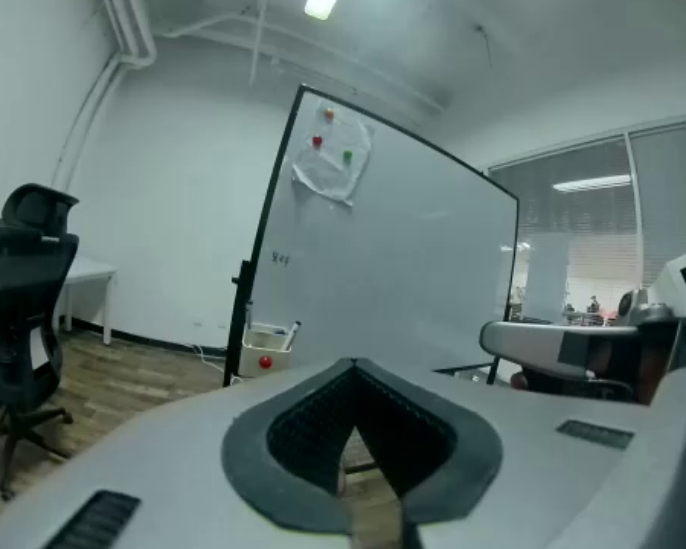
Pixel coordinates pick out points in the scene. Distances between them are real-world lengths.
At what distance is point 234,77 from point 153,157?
1225 mm

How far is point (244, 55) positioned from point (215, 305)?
2804 millimetres

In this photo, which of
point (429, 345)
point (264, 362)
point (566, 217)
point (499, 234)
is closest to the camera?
point (264, 362)

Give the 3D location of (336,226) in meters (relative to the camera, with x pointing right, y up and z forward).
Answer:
(-0.021, 0.142, 0.672)

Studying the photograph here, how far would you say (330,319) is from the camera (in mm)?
695

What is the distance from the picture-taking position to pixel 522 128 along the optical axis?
1.563 meters

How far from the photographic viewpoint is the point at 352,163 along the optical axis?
668 millimetres

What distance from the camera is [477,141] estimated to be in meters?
2.011

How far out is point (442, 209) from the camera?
817 millimetres

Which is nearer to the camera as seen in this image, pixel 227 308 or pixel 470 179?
pixel 470 179

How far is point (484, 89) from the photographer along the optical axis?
1876 mm

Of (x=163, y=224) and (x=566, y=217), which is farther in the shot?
(x=163, y=224)

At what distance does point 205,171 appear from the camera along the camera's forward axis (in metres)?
1.939

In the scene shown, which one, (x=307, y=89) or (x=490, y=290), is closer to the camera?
(x=307, y=89)

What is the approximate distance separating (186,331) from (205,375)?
0.520 meters

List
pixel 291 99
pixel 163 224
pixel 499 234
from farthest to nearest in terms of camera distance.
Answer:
pixel 291 99 → pixel 163 224 → pixel 499 234

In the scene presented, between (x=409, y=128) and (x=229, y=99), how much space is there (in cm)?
238.0

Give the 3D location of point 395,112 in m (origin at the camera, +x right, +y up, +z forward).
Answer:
(0.728, 2.284, 2.719)

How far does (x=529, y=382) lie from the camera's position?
137mm

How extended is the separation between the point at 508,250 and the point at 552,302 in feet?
2.951

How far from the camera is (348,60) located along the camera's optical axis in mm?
1929

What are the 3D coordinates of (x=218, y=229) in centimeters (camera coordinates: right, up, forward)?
(-121.5, 41.8, 207.6)

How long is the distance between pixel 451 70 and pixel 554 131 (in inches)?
54.62
